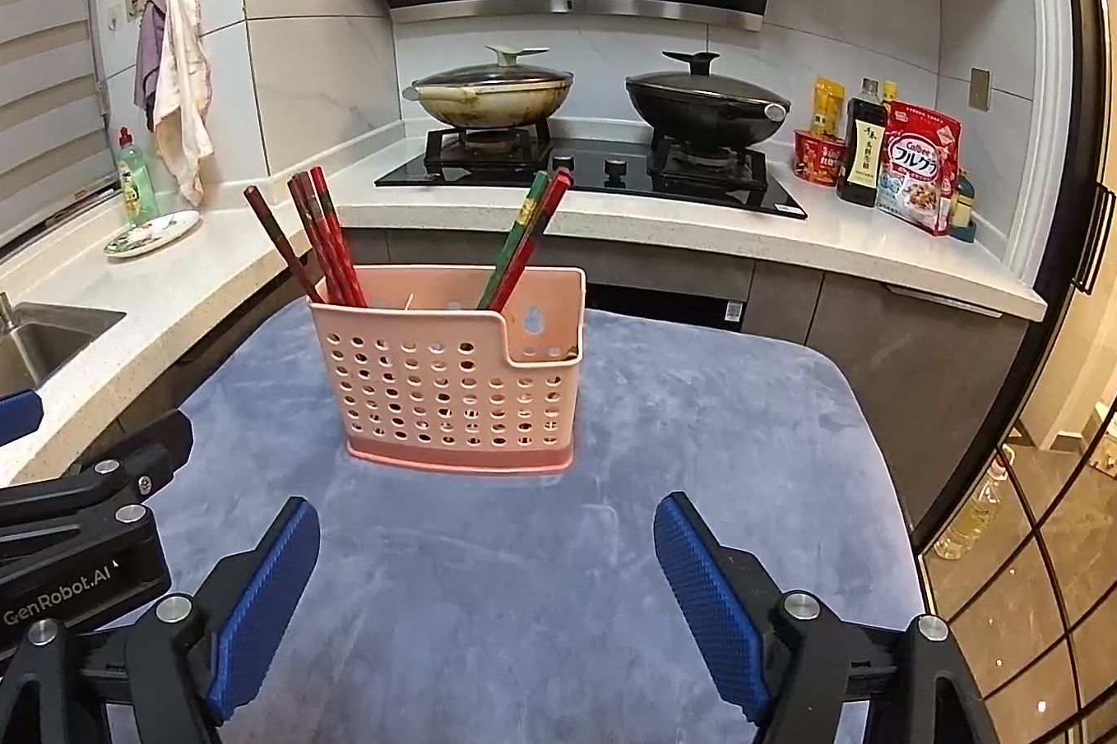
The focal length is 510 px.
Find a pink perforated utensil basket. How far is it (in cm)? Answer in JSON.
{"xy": [440, 385], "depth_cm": 34.9}
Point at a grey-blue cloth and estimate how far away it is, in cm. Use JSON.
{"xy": [490, 700], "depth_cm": 25.0}
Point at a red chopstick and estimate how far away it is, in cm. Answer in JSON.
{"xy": [257, 203], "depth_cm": 25.8}
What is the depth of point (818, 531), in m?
0.32
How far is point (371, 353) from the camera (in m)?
0.34
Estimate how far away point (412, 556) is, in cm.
33.3
